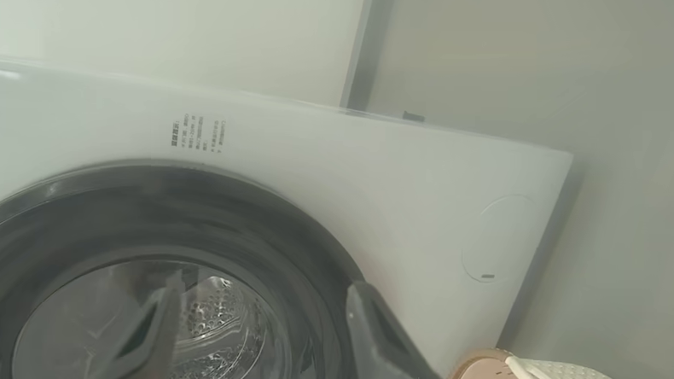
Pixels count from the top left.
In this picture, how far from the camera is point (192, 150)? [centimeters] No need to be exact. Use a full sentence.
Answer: Point (192, 150) is at a depth of 35 cm.
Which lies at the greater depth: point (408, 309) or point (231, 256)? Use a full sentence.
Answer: Of the two, point (408, 309) and point (231, 256), the farther is point (408, 309).
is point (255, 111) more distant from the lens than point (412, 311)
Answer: no
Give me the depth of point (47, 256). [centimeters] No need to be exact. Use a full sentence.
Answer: From where the picture was taken, point (47, 256) is about 31 cm away.
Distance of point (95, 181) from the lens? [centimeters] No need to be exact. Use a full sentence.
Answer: Point (95, 181) appears at a camera distance of 30 cm.
